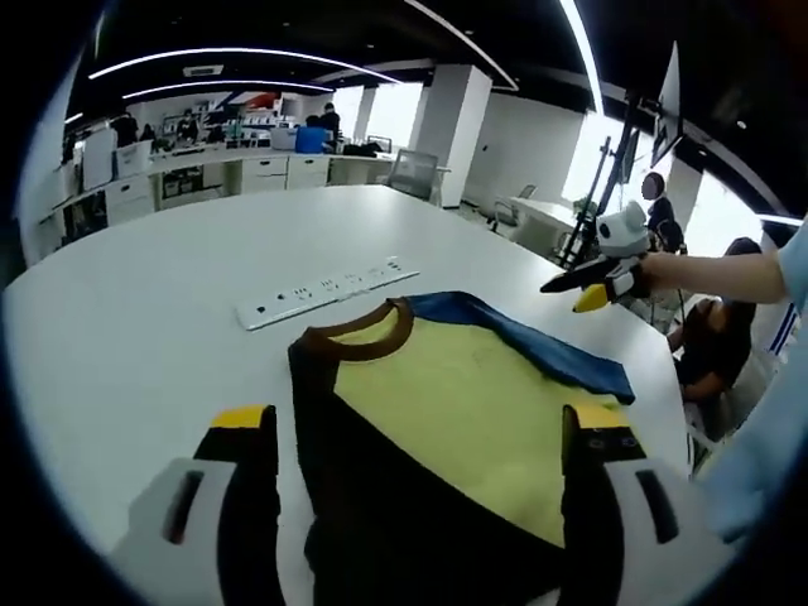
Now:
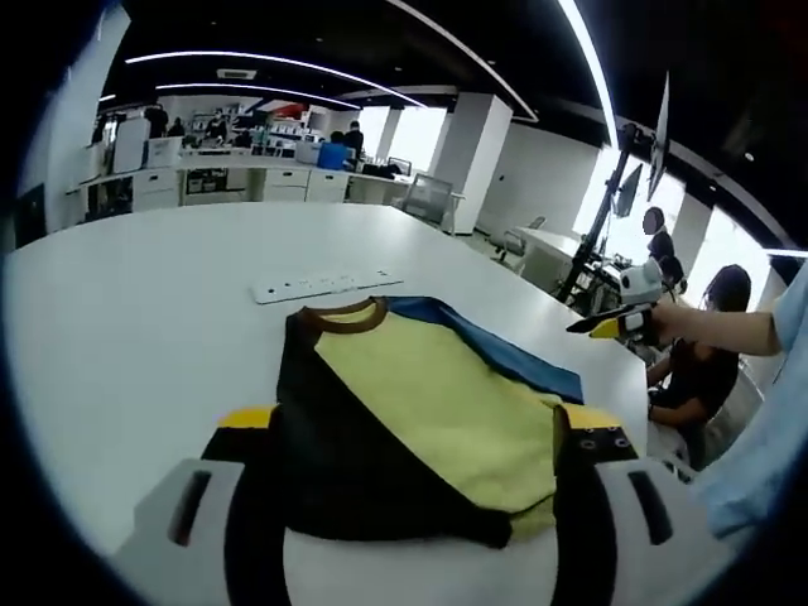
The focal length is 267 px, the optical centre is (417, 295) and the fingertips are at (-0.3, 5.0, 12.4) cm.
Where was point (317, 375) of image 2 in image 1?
[343, 424]
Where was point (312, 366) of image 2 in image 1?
[335, 414]
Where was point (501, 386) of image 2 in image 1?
[556, 395]
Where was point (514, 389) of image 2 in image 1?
[570, 396]
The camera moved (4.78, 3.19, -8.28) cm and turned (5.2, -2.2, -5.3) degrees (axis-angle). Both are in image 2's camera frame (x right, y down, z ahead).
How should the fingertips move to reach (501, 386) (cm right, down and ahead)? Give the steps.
Match in image 1: (556, 395)
Lens distortion: too large to triangulate
Depth: about 31.9 cm
Right of the camera: about 11.0 cm
Down from the camera: about 11.8 cm
Offset = (right, down, depth) - fingertips = (11.0, 11.8, 31.9) - (-0.3, 5.0, 12.4) = (11.3, 6.8, 19.5) cm
Between the fingers? no
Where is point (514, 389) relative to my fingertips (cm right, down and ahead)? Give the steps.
Match in image 1: (570, 396)
Lens distortion: too large to triangulate
Depth: about 31.2 cm
Right of the camera: about 12.5 cm
Down from the camera: about 12.0 cm
Offset = (right, down, depth) - fingertips = (12.5, 12.0, 31.2) - (-0.3, 5.0, 12.4) = (12.8, 7.0, 18.8) cm
Between the fingers? no
